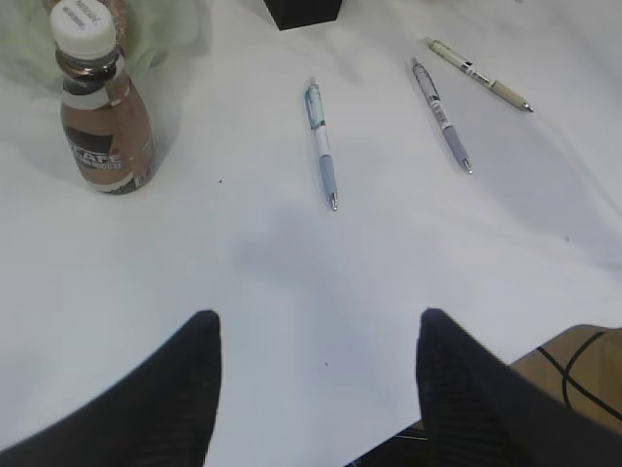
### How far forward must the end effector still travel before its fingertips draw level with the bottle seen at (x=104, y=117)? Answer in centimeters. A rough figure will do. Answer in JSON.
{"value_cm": 21}

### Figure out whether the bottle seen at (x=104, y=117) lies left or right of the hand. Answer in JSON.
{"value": "left"}

